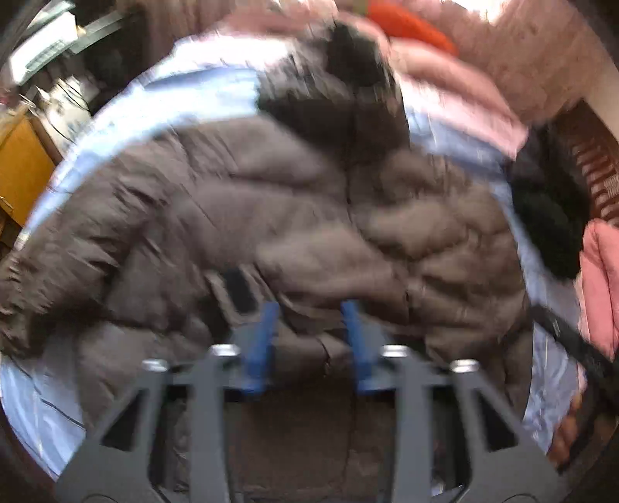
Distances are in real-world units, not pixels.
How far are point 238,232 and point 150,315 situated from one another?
11.7 cm

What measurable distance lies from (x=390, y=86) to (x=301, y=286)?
0.970 feet

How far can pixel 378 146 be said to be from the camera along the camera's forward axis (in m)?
0.293

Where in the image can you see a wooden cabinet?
[19, 170]

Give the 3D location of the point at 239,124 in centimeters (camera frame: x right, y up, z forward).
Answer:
(-9.2, 15.9, 27.2)

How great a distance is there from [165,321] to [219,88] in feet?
1.375

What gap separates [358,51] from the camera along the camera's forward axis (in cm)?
31.2

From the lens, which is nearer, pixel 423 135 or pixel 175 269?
pixel 175 269

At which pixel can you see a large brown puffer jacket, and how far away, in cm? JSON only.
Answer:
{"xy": [293, 216], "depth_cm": 23.6}

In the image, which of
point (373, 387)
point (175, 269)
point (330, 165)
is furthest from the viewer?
point (330, 165)

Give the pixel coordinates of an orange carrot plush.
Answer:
(409, 23)

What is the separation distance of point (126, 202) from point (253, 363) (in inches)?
8.70

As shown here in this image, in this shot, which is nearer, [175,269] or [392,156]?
[175,269]

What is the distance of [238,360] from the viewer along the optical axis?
2.83 inches

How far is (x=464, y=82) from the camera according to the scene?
598 mm

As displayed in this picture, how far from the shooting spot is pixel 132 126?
0.304m

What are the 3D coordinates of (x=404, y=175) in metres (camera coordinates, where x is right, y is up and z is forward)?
(0.125, 0.094, 0.289)

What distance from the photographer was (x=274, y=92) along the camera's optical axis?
323 millimetres

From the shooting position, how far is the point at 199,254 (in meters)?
0.202

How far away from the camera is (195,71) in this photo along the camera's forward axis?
15.59 inches
